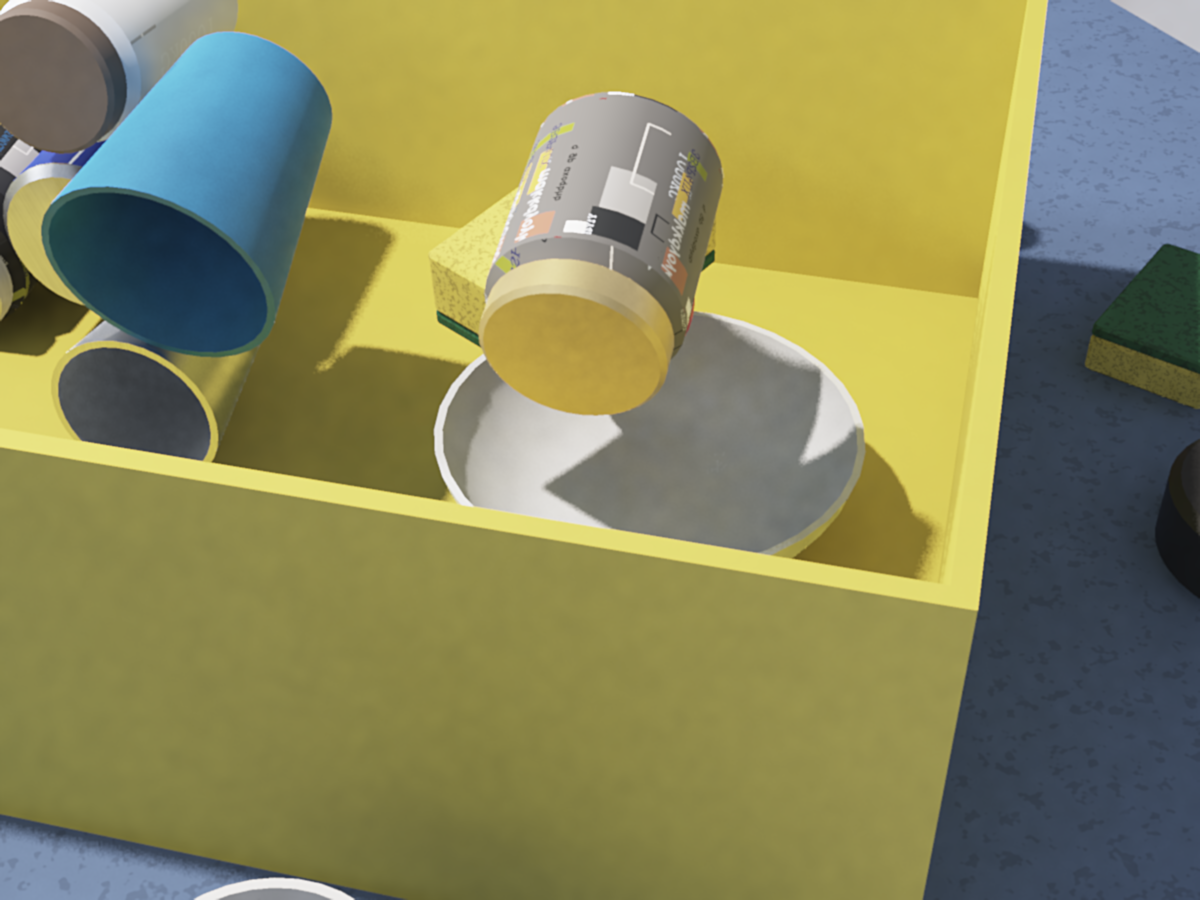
[request] Can you estimate how long the cup at (x=208, y=165) is? Use a full sentence.
[reply] A ruler laid along the cup at (x=208, y=165) would read about 12.5 centimetres.
[request] longest dimension the jar at (x=601, y=254)
Use a full sentence.
[reply] At full length, the jar at (x=601, y=254) measures close to 11.0 centimetres.
[request] In this image, is the jar at (x=601, y=254) narrower than 10 centimetres? (Y/N)
[reply] Y
